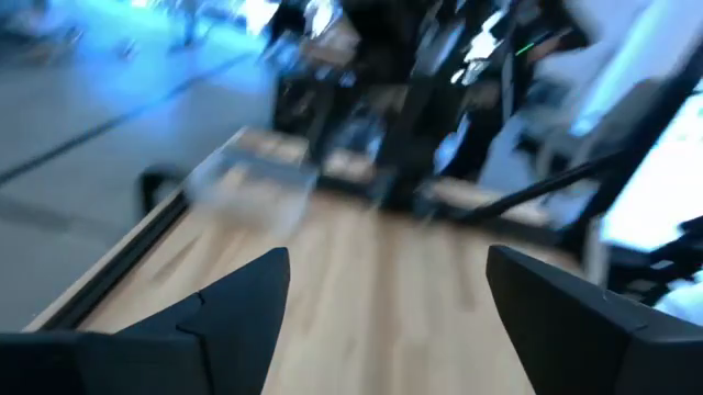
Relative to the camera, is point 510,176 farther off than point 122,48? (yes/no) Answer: no
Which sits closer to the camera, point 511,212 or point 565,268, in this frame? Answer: point 565,268
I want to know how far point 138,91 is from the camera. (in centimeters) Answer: 300 cm
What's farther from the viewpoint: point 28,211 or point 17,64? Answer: point 17,64
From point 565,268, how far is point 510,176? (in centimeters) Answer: 165 cm
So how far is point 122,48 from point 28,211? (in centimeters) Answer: 276 cm
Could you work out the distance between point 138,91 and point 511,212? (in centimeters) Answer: 324 cm
